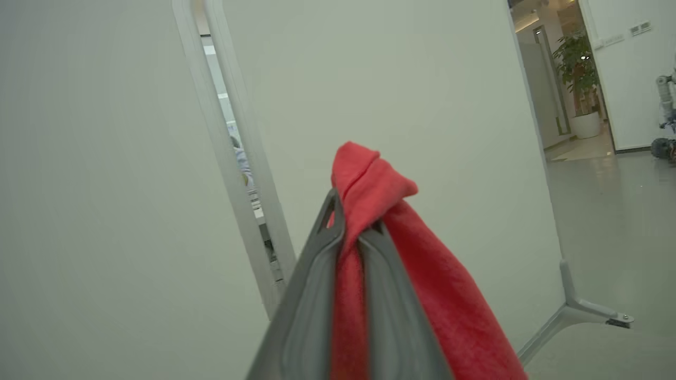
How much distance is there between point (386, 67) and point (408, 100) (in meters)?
0.094

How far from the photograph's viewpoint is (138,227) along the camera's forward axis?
1.341ft

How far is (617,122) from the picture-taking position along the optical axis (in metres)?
2.519

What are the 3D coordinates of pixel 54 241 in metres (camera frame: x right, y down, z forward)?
(-0.430, 0.092, 0.364)

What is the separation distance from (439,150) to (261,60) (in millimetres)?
472

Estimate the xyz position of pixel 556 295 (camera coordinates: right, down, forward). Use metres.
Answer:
(0.752, 0.395, 0.851)

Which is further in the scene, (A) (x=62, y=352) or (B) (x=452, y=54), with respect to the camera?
(B) (x=452, y=54)

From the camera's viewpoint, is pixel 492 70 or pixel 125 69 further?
pixel 492 70

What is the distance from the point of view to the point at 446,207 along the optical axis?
669 millimetres

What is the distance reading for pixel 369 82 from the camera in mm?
589

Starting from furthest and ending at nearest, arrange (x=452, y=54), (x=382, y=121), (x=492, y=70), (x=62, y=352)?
(x=492, y=70) > (x=452, y=54) > (x=382, y=121) > (x=62, y=352)

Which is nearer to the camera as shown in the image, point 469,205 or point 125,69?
point 125,69

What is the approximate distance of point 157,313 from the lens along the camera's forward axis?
41.2 centimetres

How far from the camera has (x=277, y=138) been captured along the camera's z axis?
50.3 centimetres

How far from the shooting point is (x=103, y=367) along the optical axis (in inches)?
14.85

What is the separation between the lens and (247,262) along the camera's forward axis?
18.65 inches

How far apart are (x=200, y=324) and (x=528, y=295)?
3.020 ft

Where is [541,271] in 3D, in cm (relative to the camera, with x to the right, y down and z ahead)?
(66.9, 29.9, 82.3)

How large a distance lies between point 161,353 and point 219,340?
0.091 meters

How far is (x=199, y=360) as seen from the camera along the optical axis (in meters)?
0.431

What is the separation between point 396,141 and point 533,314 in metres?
0.737

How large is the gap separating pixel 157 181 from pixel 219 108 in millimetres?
165

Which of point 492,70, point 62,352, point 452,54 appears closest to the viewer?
point 62,352
